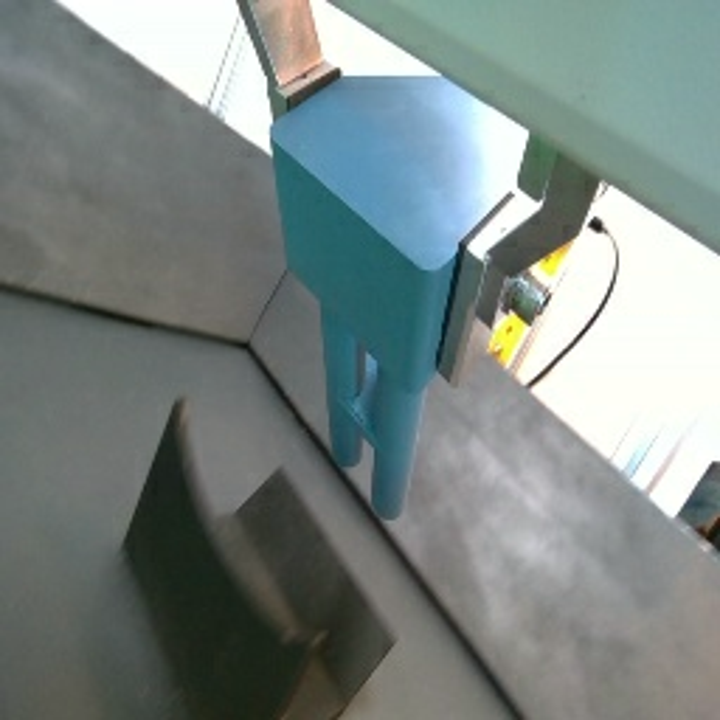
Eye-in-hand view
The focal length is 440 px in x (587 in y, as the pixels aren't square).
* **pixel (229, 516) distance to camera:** 30.2 cm
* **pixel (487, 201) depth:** 12.1 cm
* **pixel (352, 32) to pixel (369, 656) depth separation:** 57.6 cm
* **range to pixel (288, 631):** 17.4 cm
